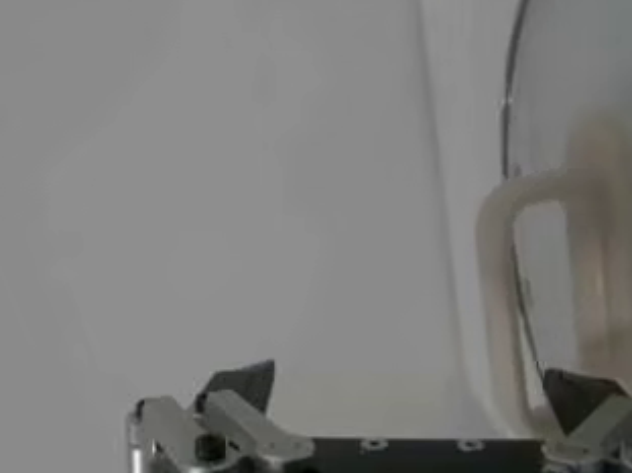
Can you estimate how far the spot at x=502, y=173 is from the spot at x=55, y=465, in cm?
36.6 centimeters

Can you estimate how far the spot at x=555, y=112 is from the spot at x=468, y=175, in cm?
14.2 centimeters

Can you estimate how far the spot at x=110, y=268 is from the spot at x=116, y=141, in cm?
8.5 centimeters

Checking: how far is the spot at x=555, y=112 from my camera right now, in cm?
26.3 centimeters

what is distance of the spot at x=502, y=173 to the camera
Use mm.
331 millimeters

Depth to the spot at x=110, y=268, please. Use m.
0.460 meters

